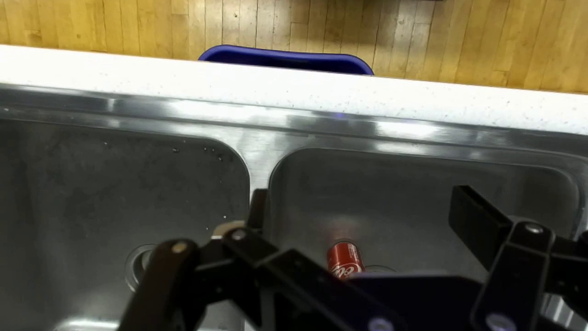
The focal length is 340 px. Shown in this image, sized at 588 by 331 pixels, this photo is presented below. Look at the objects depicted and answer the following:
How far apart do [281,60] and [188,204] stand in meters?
0.343

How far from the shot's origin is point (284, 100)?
355mm

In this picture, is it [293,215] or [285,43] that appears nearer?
[293,215]

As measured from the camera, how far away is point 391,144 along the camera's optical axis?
0.363m

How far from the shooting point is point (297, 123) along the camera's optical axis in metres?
0.359

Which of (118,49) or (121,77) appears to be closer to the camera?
(121,77)

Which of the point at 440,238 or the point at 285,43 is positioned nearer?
the point at 440,238

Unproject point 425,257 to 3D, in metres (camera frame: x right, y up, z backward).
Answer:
(0.208, -0.156, -0.546)

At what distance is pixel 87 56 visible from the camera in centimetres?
35.0

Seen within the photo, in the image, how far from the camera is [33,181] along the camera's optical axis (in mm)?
514

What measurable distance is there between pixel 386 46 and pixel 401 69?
95mm

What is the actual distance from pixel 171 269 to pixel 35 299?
0.626m

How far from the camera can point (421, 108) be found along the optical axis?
35.1 cm

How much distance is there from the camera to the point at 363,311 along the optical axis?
7.3cm

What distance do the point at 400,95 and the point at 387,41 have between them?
2.878 ft

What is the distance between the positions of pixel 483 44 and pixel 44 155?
123.5cm

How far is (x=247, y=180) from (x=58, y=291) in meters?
0.449

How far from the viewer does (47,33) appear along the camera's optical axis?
3.895 ft

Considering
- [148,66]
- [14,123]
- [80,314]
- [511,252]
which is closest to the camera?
[511,252]

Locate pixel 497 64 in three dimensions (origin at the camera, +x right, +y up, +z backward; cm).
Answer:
(67.7, 32.8, -113.5)

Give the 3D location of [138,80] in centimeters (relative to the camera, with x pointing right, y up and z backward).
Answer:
(-16.9, 8.6, -35.6)

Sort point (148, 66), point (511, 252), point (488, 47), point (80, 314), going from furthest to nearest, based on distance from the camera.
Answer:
point (488, 47) > point (80, 314) > point (148, 66) > point (511, 252)

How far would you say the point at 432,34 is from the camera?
3.672 feet
